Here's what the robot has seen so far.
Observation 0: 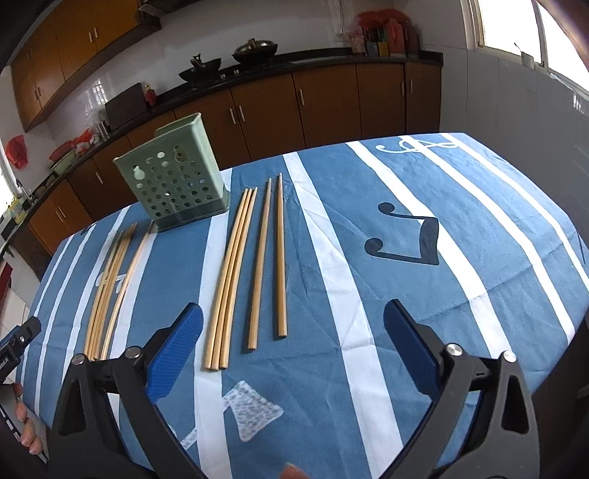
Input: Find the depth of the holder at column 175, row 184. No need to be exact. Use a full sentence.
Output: From the viewpoint of this photo, the holder at column 175, row 184 is 27 cm away.
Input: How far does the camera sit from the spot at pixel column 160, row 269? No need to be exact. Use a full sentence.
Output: From where the picture was taken, the spot at pixel column 160, row 269 is about 26 cm away.
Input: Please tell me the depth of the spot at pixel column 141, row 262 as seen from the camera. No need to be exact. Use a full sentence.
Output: From the viewpoint of this photo, the spot at pixel column 141, row 262 is 27 cm away.
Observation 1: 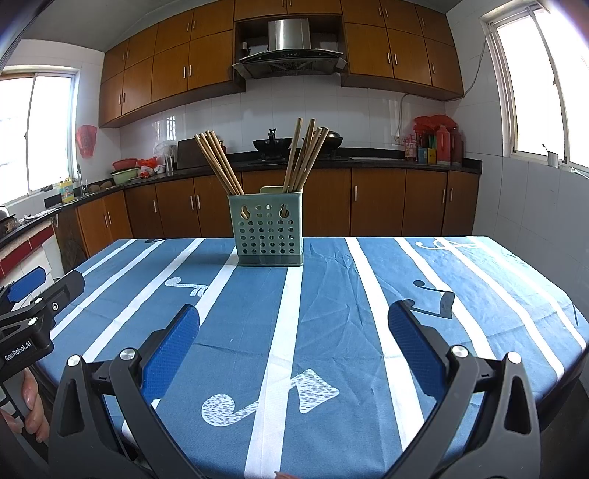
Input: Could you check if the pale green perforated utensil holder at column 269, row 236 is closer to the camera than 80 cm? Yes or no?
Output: yes
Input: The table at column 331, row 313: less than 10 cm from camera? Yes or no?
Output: no
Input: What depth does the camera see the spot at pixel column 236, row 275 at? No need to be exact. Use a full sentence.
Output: Looking through the camera, the spot at pixel column 236, row 275 is about 40 cm away.
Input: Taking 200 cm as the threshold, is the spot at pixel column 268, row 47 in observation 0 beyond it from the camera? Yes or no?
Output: no
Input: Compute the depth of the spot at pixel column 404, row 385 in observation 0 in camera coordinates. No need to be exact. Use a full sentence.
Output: The depth of the spot at pixel column 404, row 385 in observation 0 is 13 cm.
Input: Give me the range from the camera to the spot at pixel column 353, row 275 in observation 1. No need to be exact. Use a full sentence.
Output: The camera depth at the spot at pixel column 353, row 275 in observation 1 is 38 cm.
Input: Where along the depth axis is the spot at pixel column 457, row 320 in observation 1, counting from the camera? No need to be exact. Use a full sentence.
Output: The camera depth at the spot at pixel column 457, row 320 in observation 1 is 24 cm.
